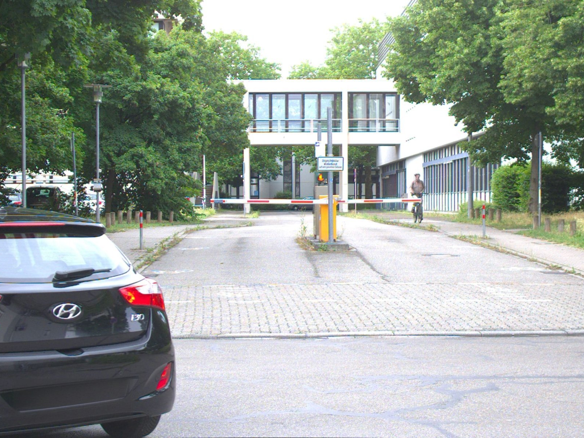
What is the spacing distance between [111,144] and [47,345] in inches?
1630

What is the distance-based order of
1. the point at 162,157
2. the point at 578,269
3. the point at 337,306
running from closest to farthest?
1. the point at 337,306
2. the point at 578,269
3. the point at 162,157

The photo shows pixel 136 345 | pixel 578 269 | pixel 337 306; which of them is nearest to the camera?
pixel 136 345

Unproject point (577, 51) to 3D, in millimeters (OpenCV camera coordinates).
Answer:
(7641, -4465, 33652)

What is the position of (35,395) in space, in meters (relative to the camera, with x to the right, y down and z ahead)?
(-1.31, 0.90, 6.39)

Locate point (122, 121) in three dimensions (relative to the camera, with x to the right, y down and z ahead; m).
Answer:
(-6.44, -3.68, 47.41)

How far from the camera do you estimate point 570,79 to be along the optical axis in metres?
34.0

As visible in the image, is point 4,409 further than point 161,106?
No

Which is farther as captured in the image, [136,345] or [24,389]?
[136,345]

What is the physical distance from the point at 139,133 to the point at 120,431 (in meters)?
41.4

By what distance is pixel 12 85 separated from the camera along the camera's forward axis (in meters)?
36.6

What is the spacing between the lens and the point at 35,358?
21.0 ft

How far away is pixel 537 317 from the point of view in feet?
51.5

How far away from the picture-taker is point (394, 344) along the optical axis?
13564 millimetres

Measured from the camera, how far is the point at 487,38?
38.5m

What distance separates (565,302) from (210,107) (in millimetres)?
32635

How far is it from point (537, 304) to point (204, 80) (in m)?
39.0

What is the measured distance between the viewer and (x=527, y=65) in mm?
36402

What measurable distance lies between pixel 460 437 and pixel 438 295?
10261 millimetres

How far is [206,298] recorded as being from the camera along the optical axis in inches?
694

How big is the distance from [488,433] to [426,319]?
731 centimetres

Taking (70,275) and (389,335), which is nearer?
(70,275)

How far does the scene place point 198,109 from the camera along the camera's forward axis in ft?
160
